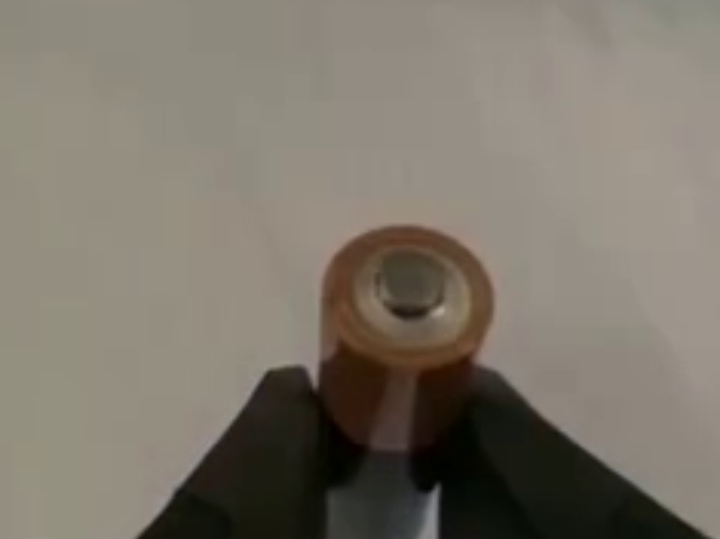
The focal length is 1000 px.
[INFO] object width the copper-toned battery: 1.5 cm
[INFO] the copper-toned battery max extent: 2.2 cm
